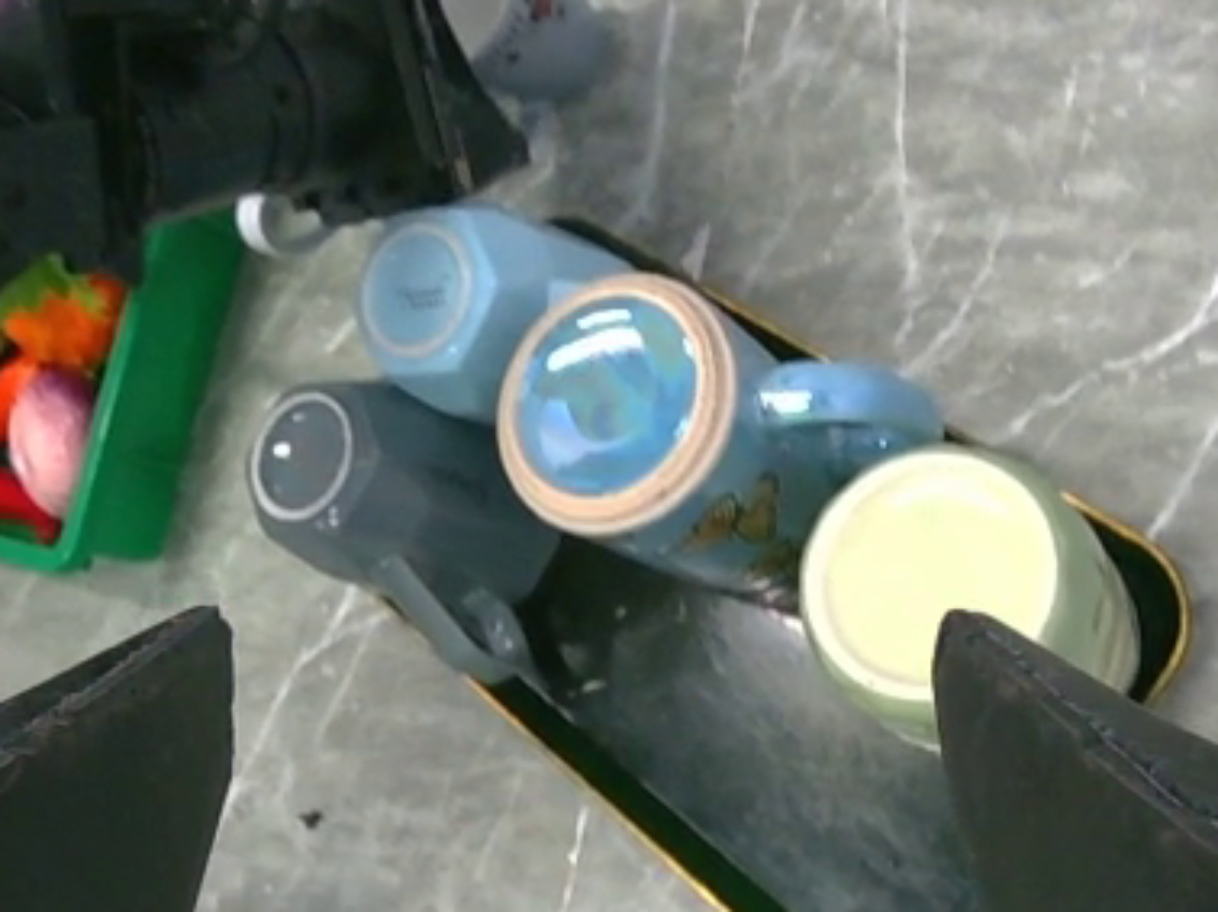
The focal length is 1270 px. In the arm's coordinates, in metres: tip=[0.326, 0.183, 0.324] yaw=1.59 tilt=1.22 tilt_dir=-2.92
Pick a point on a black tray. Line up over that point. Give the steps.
Black tray: at (807, 823)
Spot straight below the gripper: (1090, 784)
Error right in the image ~ -0.096 m
Error up in the image ~ -0.011 m
Image right, in the arm's axes = (cos(yaw), sin(yaw)) = (cos(1.59), sin(1.59)) = (-0.019, 1.000)
Image up, in the arm's axes = (-sin(yaw), cos(yaw)) = (-1.000, -0.019)
Move = error right * image right + error up * image up = -0.096 * (-0.019, 1.000) + (-0.011) * (-1.000, -0.019) = (0.013, -0.096) m
New position = tip + move = (0.326, 0.183) + (0.013, -0.096) = (0.339, 0.087) m
Length of the move = sqrt(0.013**2 + (-0.096)**2) = 0.097 m
Lined up to begin with (within 0.02 m)? 0.097 >= 0.02, so no
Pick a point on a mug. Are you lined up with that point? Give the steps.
Mug: at (655, 436)
Spot straight below the gripper: (1090, 784)
Error right in the image ~ -0.092 m
Error up in the image ~ 0.098 m
Image right, in the arm's axes = (cos(yaw), sin(yaw)) = (cos(1.59), sin(1.59)) = (-0.019, 1.000)
Image up, in the arm's axes = (-sin(yaw), cos(yaw)) = (-1.000, -0.019)
Move = error right * image right + error up * image up = -0.092 * (-0.019, 1.000) + 0.098 * (-1.000, -0.019) = (-0.096, -0.094) m
New position = tip + move = (0.326, 0.183) + (-0.096, -0.094) = (0.230, 0.089) m
Length of the move = sqrt((-0.096)**2 + (-0.094)**2) = 0.134 m
Lined up (within 0.02 m)? 0.134 >= 0.02, so no
